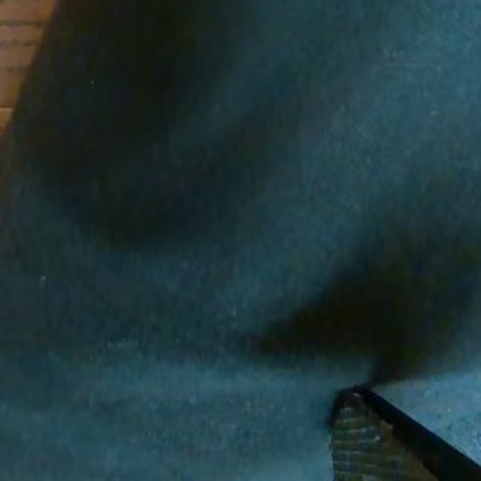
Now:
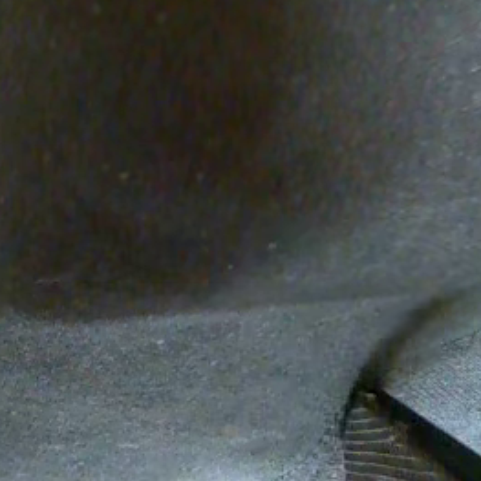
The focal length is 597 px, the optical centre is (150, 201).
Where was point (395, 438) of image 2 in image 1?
on the gripper
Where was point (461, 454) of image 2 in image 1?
on the gripper
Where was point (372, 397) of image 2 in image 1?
on the gripper
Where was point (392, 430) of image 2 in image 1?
on the gripper
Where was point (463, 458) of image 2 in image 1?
on the gripper
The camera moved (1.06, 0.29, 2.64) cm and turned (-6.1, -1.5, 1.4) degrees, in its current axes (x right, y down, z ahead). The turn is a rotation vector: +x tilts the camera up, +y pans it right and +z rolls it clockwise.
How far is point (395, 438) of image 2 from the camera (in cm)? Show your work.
Match in image 1: it moves with the camera, so can't triangulate
Depth ≈ 7.7 cm
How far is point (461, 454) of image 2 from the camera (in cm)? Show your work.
Match in image 1: it moves with the camera, so can't triangulate
Depth ≈ 6.9 cm
